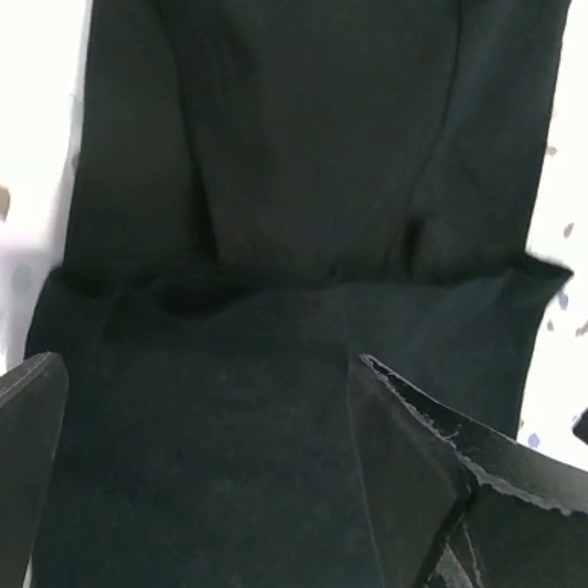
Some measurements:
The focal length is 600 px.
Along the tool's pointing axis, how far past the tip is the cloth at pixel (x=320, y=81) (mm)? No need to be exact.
134 mm
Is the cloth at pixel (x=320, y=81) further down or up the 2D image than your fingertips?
up
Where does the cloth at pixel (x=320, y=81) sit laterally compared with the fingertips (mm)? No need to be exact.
43 mm right
